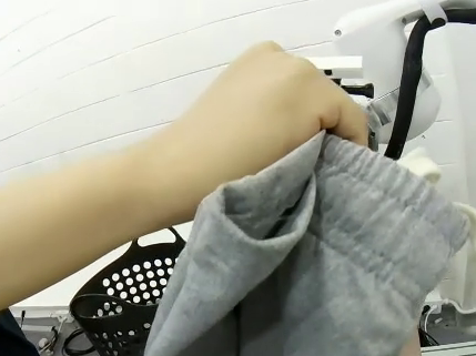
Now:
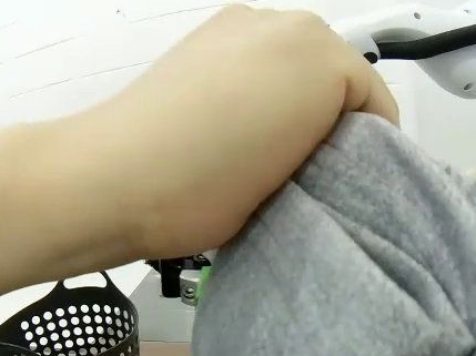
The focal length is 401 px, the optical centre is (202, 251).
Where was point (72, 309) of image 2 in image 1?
[147, 264]
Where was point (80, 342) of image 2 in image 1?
[156, 293]
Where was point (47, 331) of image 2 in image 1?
[126, 285]
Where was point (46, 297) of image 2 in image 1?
[122, 257]
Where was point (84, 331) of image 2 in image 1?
[159, 282]
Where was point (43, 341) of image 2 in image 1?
[123, 294]
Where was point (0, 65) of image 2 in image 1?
[45, 50]
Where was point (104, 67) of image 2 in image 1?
[147, 39]
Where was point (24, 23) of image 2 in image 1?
[62, 8]
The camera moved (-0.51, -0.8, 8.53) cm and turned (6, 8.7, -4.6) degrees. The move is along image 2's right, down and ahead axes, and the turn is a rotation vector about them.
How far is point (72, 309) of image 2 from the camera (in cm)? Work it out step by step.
Match in image 1: (147, 264)
Lens distortion: too large to triangulate
Estimated depth ≈ 67.9 cm
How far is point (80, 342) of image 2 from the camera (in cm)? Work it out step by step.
Match in image 1: (156, 293)
Lens distortion: too large to triangulate
Estimated depth ≈ 68.7 cm
